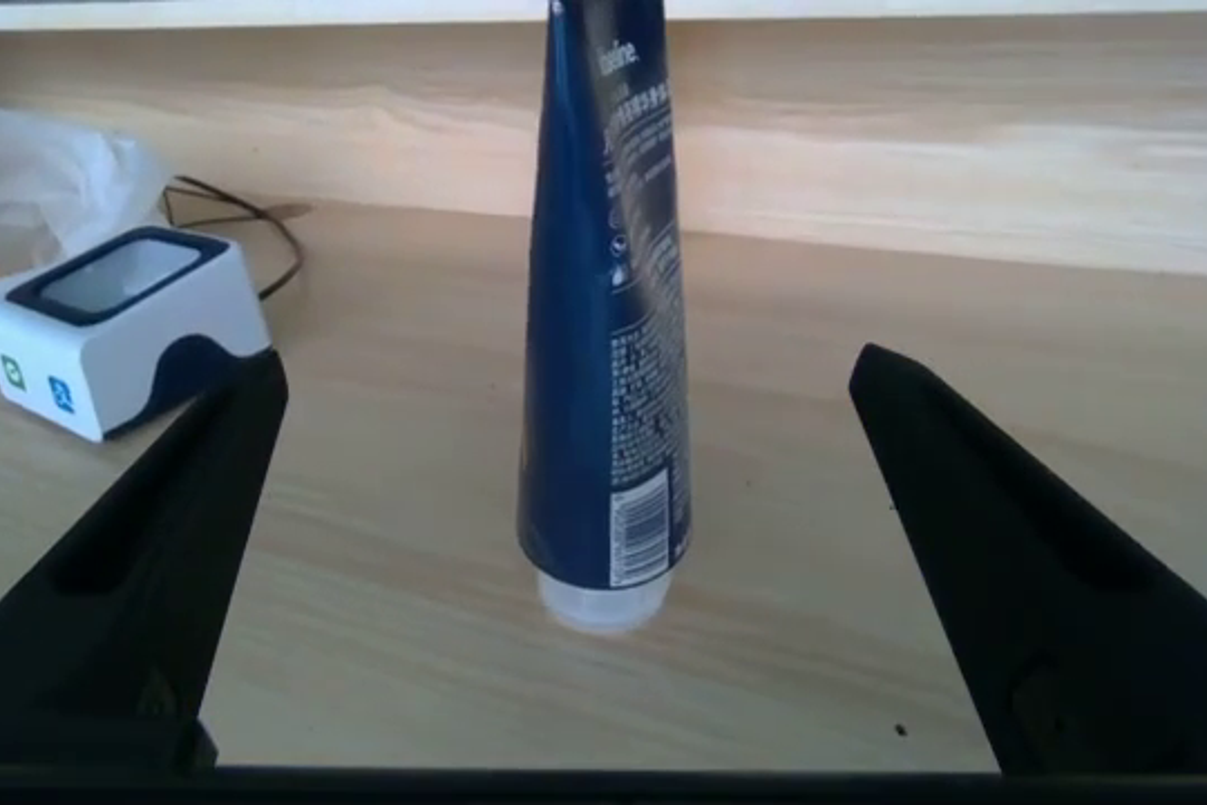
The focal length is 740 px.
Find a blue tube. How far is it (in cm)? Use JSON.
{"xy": [606, 314], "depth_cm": 18.3}
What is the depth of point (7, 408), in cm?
40.4
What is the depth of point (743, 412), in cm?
37.2
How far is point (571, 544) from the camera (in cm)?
22.8
